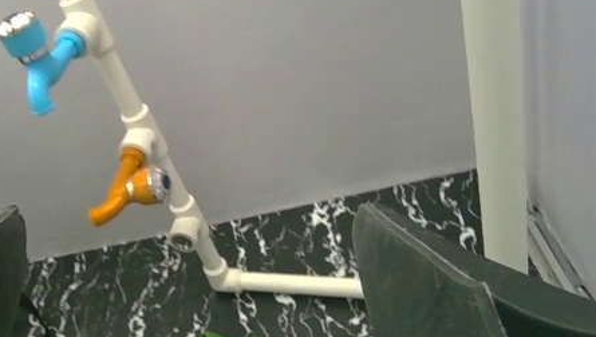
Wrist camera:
The photo places the point at (67, 301) at a depth of 34.9 in.
The photo places the point at (516, 245) at a depth of 14.7 in.
The photo places the point at (517, 207) at a depth of 14.0 in.
The photo places the point at (306, 135) at a depth of 34.2 in.
The photo places the point at (97, 40) at a depth of 21.9 in.
The photo places the point at (498, 321) at a depth of 3.3 in.
